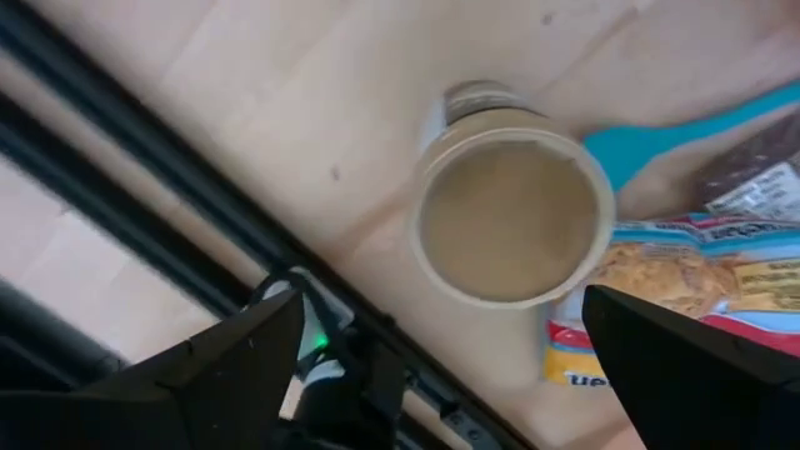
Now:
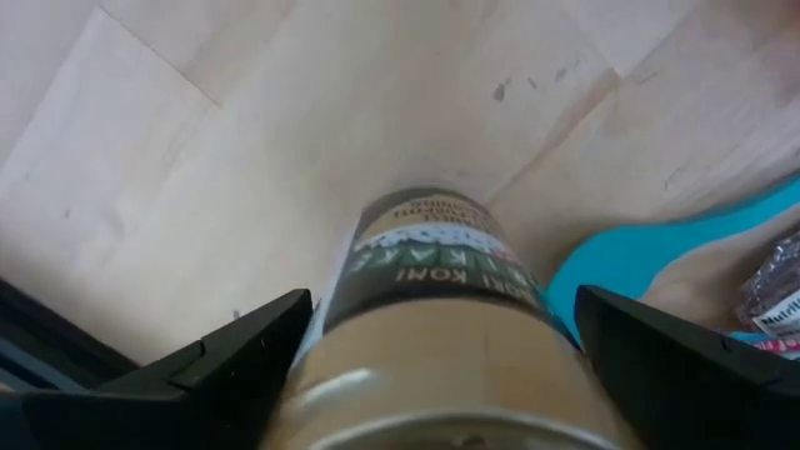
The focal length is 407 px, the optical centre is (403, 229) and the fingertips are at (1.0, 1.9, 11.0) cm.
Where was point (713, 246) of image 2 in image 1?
[689, 149]
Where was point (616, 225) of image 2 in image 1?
[620, 125]
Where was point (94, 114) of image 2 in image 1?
out of view
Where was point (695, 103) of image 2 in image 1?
[690, 37]
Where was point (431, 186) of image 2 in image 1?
[489, 83]
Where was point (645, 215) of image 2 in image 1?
[641, 119]
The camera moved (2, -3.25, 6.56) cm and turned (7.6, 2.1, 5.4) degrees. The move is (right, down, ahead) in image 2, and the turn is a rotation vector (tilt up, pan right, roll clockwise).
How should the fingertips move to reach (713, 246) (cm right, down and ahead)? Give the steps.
Same point in image 1: (689, 149)
Lens distortion: small
Without the rotation = (689, 149) rotated by (-7.6, -2.1, -5.4) degrees = (656, 181)
Disparity in y = 181 - 246 = -65 px
Pixels from centre = 181 - 229 = -48 px
Depth = (focal length * move down - pixels from centre * move ahead) / disparity = (407 * (-3.25) - (-48) * 6.56) / (-65) = (-1322.75 - (-314.88)) / (-65) = -1007.87 / (-65) = 15.5 cm
Right of the camera ≈ 12.0 cm
Down from the camera ≈ 0.7 cm
From the fingertips = (right, down, depth) - fingertips = (12.0, 0.7, 15.5) - (1.0, 1.9, 11.0) = (11.0, -1.2, 4.5) cm
Is that point where the fingertips would close? no
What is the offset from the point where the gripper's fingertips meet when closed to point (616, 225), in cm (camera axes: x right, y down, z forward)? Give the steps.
Same point in image 1: (620, 125)
Lens distortion: small
Without the rotation = (620, 125) rotated by (-7.6, -2.1, -5.4) degrees = (588, 164)
Disparity in y = 164 - 225 = -61 px
Pixels from centre = 164 - 229 = -65 px
Depth = (focal length * move down - pixels from centre * move ahead) / disparity = (407 * (-3.25) - (-65) * 6.56) / (-61) = (-1322.75 - (-426.4)) / (-61) = -896.35 / (-61) = 14.7 cm
Right of the camera = (x - centre x) * depth / focal length = (616 - 403) * 14.7 / 407 = 7.7 cm
Down from the camera = (y - centre y) * depth / focal length = (225 - 229) * 14.7 / 407 = -0.1 cm
From the fingertips = (right, down, depth) - fingertips = (7.7, -0.1, 14.7) - (1.0, 1.9, 11.0) = (6.7, -2.0, 3.7) cm
Is that point where the fingertips would close? no
